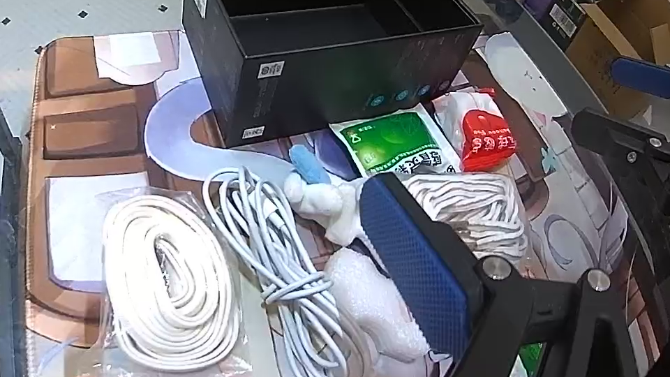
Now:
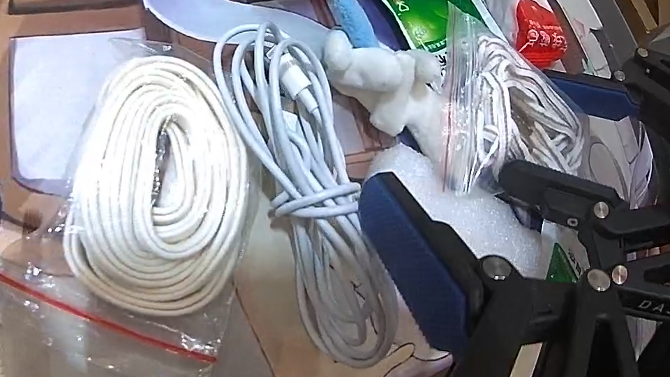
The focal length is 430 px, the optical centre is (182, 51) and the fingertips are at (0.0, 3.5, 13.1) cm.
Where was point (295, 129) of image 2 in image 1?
[272, 239]
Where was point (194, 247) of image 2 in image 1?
[204, 317]
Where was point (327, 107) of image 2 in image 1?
[292, 225]
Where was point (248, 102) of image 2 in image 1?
[234, 223]
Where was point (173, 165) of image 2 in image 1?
[172, 267]
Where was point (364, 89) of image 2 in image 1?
[316, 214]
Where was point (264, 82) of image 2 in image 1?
[245, 207]
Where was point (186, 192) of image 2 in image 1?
[187, 284]
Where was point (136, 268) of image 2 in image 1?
[161, 336]
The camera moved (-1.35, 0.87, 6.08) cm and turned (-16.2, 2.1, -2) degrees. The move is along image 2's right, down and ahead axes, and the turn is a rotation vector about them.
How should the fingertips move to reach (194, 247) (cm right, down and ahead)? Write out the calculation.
Same point in image 1: (204, 317)
Lens distortion: too large to triangulate
Estimated depth ≈ 12.2 cm
Right of the camera ≈ 0.4 cm
Down from the camera ≈ 6.0 cm
Offset = (right, down, depth) - fingertips = (0.4, 6.0, 12.2) - (0.0, 3.5, 13.1) = (0.4, 2.5, -0.9) cm
Between the fingers? no
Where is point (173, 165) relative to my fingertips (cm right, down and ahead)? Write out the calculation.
Same point in image 1: (172, 267)
Lens distortion: too large to triangulate
Estimated depth ≈ 13.7 cm
Right of the camera = (x - centre x) * depth / focal length = (173 - 182) * 13.7 / 430 = -0.3 cm
Down from the camera = (y - centre y) * depth / focal length = (165 - 51) * 13.7 / 430 = 3.6 cm
Offset = (right, down, depth) - fingertips = (-0.3, 3.6, 13.7) - (0.0, 3.5, 13.1) = (-0.3, 0.1, 0.6) cm
Between the fingers? maybe
